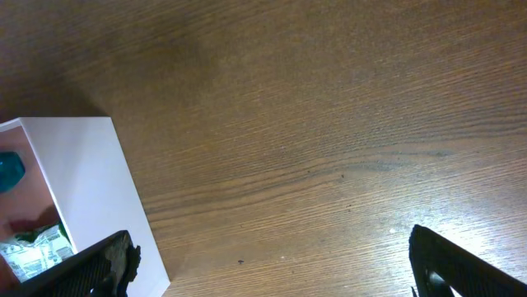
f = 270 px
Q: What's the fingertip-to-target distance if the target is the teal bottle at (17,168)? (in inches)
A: 13
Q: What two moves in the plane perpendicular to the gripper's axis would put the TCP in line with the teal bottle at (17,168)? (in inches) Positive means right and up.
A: (-10, -3)
